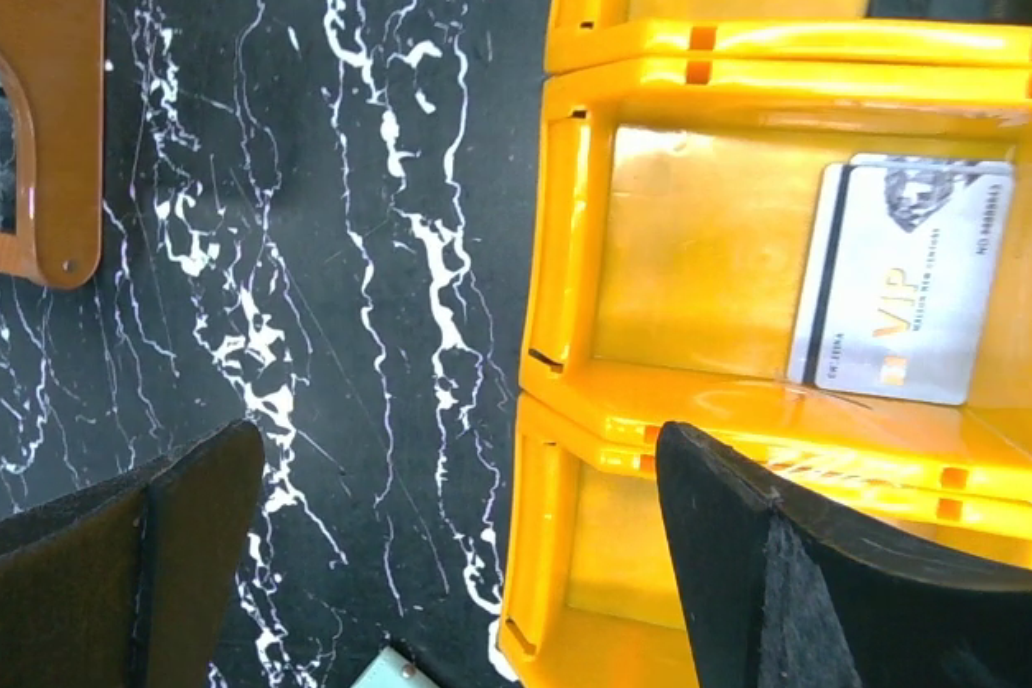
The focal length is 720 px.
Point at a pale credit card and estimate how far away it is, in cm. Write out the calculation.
Location: (912, 214)
Edge pixels: (879, 393), (921, 161)
Span in the image = √((921 - 879)² + (393 - 161)²) = 236 px
Real span ≈ 8.8 cm
Depth = focal length · real span / span in the image = 720 · 8.8 / 236 = 26.8 cm
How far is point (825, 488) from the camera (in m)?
0.22
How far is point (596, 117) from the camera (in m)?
0.25
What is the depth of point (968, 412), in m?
0.27
